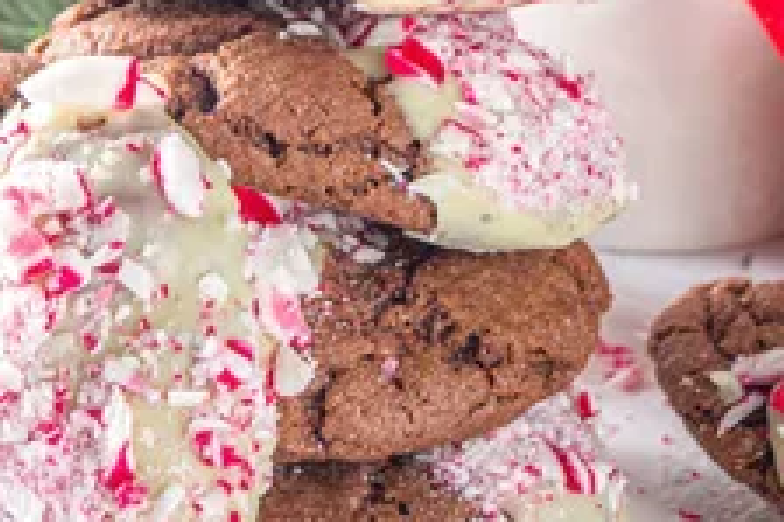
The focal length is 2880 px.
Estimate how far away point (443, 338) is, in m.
0.31
